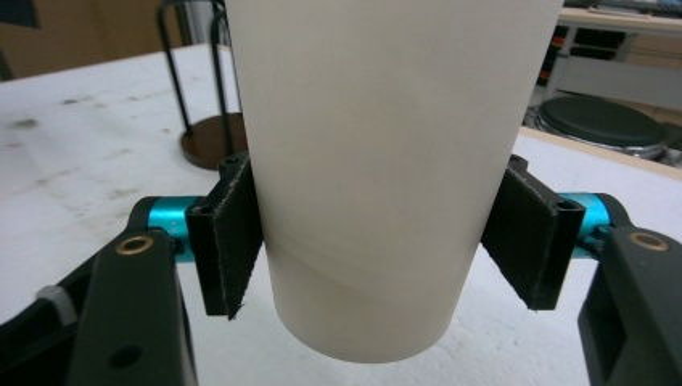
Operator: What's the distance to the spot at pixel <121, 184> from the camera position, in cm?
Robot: 29.0 cm
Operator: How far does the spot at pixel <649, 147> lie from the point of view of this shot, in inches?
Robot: 34.9 in
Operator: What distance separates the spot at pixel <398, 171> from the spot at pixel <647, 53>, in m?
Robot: 2.235 m
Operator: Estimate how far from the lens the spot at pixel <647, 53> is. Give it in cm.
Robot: 164.4 cm
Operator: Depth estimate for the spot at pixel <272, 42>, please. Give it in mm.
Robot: 59 mm
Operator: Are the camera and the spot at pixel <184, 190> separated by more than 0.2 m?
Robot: yes
